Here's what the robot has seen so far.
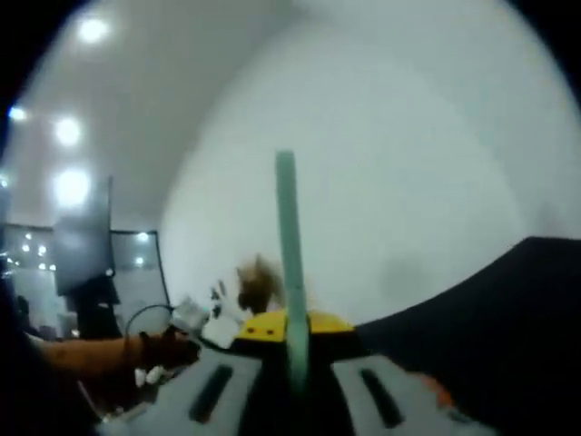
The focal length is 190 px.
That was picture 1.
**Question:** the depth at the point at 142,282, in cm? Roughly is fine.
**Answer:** Approximately 172 centimetres.

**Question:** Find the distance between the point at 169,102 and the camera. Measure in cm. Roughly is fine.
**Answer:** Approximately 99 centimetres.

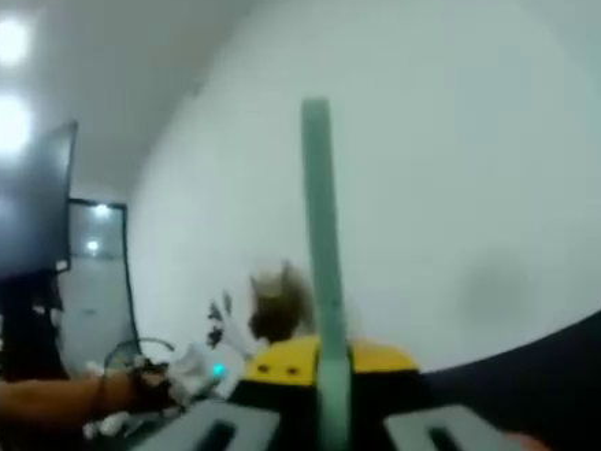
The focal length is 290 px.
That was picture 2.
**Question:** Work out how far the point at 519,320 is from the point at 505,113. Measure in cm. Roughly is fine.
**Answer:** Approximately 43 centimetres.

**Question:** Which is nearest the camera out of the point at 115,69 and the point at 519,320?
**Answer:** The point at 519,320.

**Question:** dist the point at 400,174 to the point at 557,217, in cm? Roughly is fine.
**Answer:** Approximately 37 centimetres.

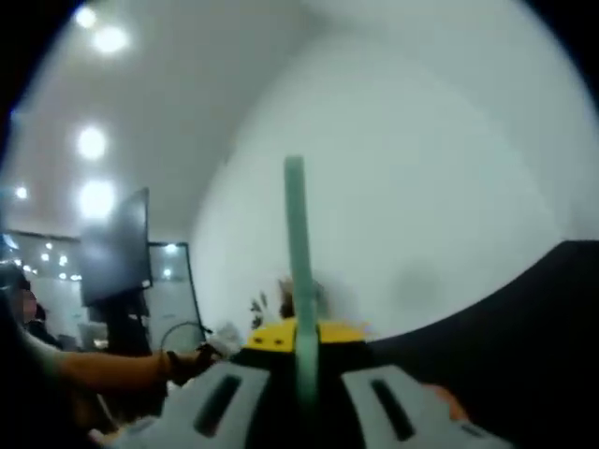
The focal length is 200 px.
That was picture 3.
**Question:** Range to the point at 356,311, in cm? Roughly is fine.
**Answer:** Approximately 65 centimetres.

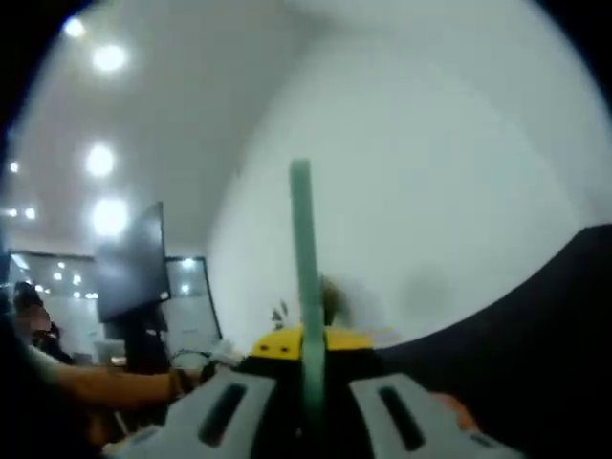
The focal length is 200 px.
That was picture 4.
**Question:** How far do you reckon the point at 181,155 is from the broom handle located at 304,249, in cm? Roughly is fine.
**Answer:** Approximately 174 centimetres.

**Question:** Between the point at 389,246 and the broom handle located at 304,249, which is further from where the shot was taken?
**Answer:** The point at 389,246.

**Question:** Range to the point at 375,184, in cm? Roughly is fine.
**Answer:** Approximately 67 centimetres.

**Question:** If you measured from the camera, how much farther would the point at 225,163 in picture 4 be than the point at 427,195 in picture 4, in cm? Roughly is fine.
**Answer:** Approximately 105 centimetres.

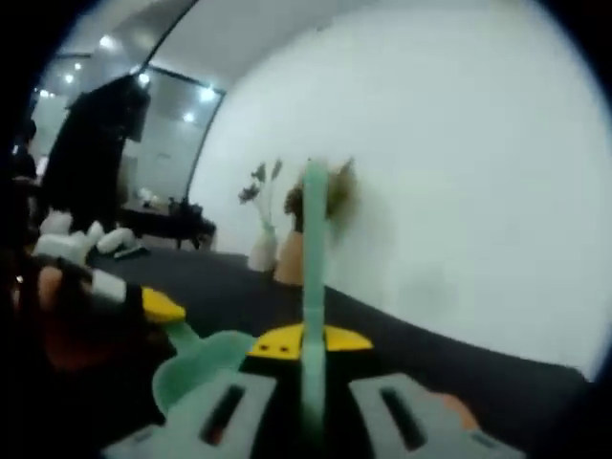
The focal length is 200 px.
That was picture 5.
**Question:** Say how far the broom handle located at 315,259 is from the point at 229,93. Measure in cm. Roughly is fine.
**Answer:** Approximately 250 centimetres.

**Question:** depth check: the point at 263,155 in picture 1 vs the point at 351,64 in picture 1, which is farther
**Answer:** The point at 263,155 in picture 1.

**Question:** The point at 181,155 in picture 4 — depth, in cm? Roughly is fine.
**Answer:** Approximately 129 centimetres.

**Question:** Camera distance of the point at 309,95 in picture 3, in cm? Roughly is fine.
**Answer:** Approximately 88 centimetres.

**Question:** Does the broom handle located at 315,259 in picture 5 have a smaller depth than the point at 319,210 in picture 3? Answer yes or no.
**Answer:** Yes.

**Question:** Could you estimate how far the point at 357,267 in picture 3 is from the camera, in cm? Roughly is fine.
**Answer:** Approximately 66 centimetres.

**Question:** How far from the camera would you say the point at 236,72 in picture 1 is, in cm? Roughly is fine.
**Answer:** Approximately 107 centimetres.

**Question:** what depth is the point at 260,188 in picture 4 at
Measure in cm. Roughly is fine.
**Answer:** Approximately 130 centimetres.

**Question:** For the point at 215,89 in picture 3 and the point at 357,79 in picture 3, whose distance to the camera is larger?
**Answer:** The point at 215,89 in picture 3.

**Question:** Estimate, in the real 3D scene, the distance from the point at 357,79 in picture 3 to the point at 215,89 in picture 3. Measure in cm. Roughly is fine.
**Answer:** Approximately 101 centimetres.

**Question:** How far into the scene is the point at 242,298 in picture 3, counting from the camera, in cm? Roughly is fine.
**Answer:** Approximately 123 centimetres.

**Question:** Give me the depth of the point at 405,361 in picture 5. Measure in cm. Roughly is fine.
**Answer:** Approximately 24 centimetres.

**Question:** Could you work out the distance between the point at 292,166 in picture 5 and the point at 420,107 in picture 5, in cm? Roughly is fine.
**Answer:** Approximately 53 centimetres.

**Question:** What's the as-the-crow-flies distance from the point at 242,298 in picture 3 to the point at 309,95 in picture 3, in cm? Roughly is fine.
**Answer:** Approximately 132 centimetres.

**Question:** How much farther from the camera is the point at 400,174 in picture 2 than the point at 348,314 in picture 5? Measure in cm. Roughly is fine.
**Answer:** 22 centimetres.

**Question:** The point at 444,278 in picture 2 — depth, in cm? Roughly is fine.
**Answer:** Approximately 55 centimetres.

